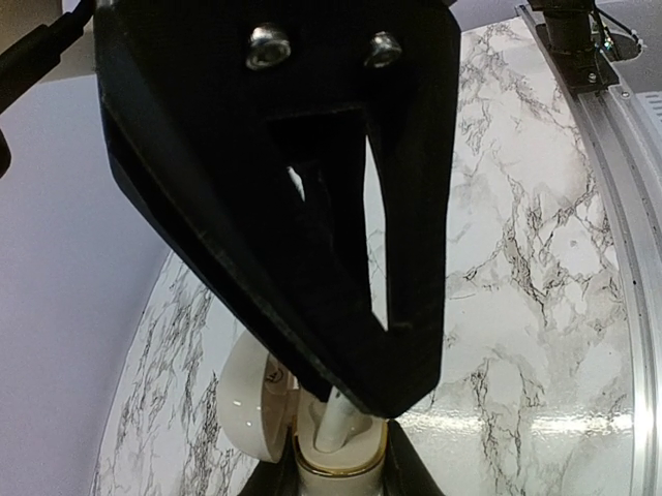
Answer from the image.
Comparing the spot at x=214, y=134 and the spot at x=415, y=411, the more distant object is the spot at x=415, y=411.
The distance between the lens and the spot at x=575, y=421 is 7.1in.
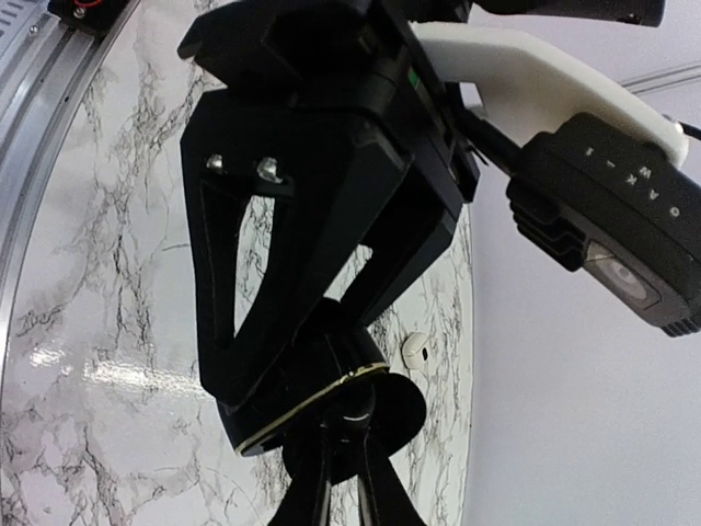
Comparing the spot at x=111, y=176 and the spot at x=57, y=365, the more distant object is the spot at x=111, y=176.
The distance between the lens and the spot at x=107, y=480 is 8.4in.
